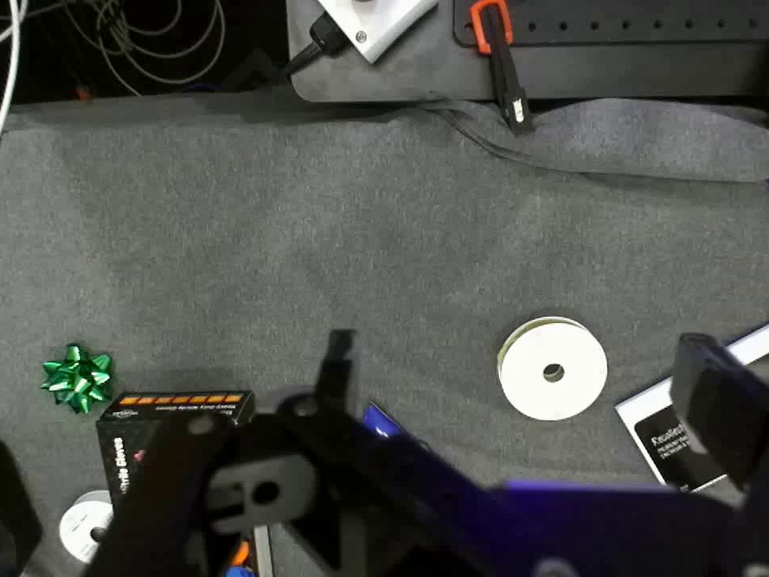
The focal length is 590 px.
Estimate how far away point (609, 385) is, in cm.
59.1
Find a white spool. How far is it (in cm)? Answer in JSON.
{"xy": [553, 369], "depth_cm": 57.3}
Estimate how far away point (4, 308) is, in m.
0.575
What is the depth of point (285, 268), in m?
0.560
